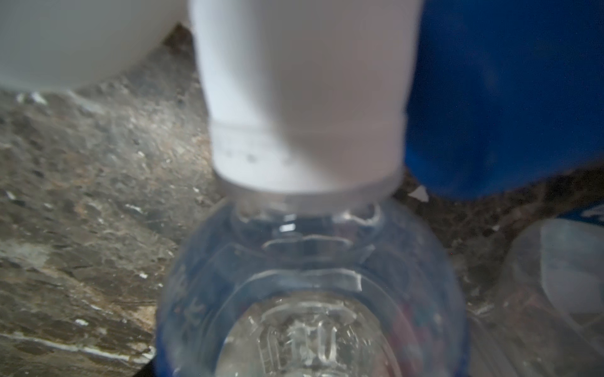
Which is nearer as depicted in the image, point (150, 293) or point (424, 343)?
point (424, 343)

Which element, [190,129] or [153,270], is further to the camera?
[153,270]

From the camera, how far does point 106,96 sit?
0.06 m

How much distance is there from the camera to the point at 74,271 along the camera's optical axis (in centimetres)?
9.5

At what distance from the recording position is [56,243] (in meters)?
0.09

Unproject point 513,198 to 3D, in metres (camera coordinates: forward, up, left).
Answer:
(0.081, -0.001, -0.082)

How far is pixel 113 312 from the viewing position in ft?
0.35

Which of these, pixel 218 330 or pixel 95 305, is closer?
pixel 218 330

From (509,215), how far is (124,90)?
0.14 m

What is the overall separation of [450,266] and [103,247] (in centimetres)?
15.1

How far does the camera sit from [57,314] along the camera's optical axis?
10.8cm

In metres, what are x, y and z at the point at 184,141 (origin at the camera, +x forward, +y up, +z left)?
(0.071, 0.017, 0.038)

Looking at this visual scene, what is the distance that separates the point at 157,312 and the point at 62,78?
0.319 feet

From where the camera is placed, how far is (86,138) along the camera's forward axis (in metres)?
0.07

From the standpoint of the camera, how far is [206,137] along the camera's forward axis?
7.0 cm

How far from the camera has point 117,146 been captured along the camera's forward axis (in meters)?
0.07

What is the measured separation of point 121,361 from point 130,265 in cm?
7.9

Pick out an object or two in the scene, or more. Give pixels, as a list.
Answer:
- clear white-capped bottle (307, 261)
